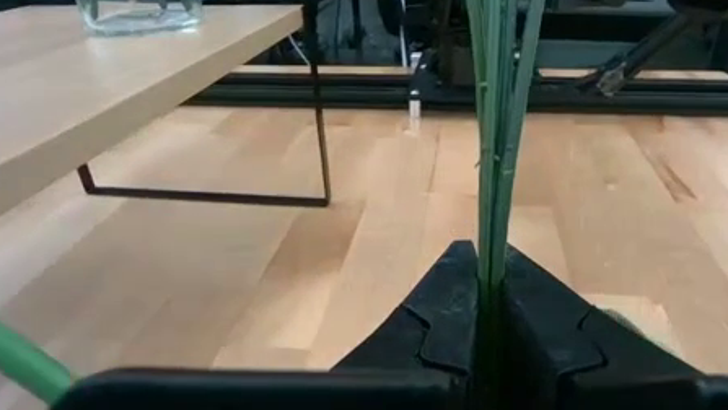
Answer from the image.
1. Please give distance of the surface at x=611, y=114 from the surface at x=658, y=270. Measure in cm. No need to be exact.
Approx. 28 cm
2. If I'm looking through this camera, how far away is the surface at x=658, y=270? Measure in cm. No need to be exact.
Approx. 31 cm
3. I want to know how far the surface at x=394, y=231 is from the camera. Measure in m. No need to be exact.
Approx. 0.37 m
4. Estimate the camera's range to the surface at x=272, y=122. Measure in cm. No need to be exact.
Approx. 57 cm
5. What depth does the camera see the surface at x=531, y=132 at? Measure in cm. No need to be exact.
Approx. 50 cm
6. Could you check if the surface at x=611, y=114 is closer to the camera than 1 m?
Yes
